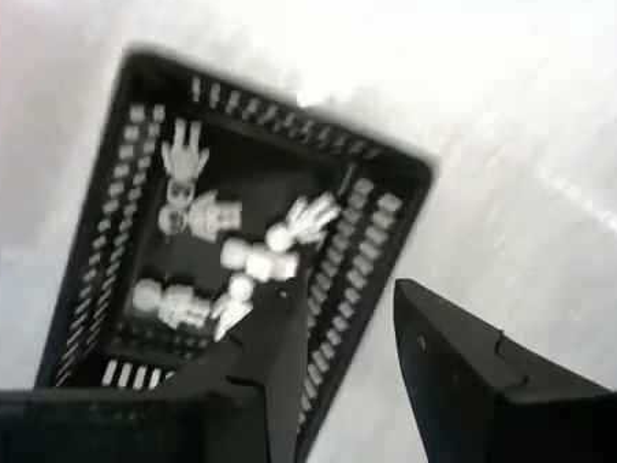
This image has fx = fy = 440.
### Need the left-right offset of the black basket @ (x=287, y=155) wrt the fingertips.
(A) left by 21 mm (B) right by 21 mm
A

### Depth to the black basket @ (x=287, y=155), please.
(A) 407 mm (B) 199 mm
B

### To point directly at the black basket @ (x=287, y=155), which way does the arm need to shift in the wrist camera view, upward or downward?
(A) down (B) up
B

